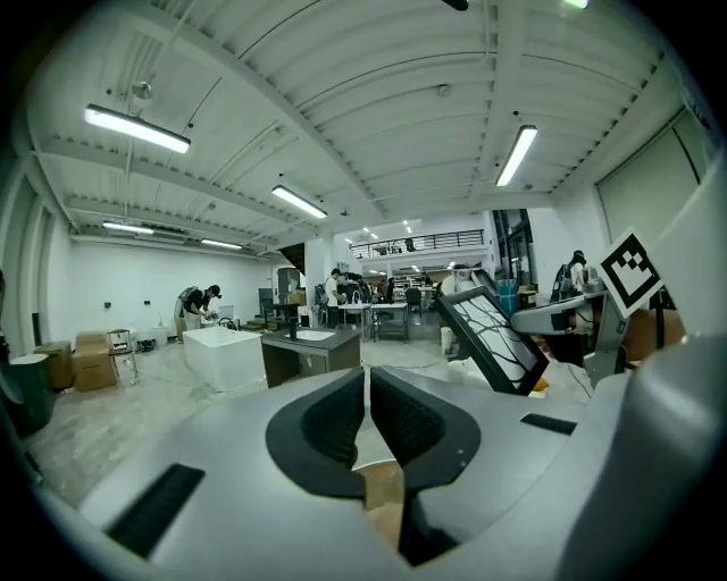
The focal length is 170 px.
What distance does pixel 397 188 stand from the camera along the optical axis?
2.847 meters

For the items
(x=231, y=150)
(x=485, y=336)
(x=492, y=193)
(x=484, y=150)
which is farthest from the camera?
(x=492, y=193)

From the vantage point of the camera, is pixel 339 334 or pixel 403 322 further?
pixel 403 322

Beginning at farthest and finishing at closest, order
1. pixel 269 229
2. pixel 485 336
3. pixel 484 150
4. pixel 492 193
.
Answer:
1. pixel 269 229
2. pixel 492 193
3. pixel 484 150
4. pixel 485 336

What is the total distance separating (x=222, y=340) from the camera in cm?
172.6

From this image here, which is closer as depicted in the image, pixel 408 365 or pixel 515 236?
pixel 408 365

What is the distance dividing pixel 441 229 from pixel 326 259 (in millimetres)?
4430

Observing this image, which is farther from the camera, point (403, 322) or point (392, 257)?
point (392, 257)

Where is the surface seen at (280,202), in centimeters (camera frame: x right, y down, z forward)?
(-167.7, -162.5, 291.9)

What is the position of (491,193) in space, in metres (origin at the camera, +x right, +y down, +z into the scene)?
(2.613, -1.952, 2.867)

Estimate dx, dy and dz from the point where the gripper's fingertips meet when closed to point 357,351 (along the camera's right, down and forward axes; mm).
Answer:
(-92, 528, 1359)

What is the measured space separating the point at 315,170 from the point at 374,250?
12.433ft

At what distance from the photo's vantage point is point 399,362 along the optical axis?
8.141 feet

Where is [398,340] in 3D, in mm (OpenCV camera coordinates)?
(676, 1181, 3548)

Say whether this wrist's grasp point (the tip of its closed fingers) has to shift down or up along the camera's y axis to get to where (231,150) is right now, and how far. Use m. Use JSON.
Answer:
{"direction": "up", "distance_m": 1.703}

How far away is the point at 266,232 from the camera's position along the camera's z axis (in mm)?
4123

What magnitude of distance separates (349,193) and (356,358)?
9.050 ft

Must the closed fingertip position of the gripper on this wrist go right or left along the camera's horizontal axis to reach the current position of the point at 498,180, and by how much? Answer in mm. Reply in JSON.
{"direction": "right", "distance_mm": 1859}

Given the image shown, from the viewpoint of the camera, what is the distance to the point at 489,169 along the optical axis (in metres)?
2.082

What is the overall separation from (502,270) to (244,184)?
28.036ft

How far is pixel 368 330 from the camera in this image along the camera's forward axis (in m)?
4.058

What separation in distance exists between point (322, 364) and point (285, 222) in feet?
10.163

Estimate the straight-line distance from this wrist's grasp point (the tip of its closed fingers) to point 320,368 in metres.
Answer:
1.815

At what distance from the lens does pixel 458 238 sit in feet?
19.329

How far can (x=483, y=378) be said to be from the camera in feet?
3.371

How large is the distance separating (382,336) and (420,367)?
159.6 cm

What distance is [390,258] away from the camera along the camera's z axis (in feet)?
19.205
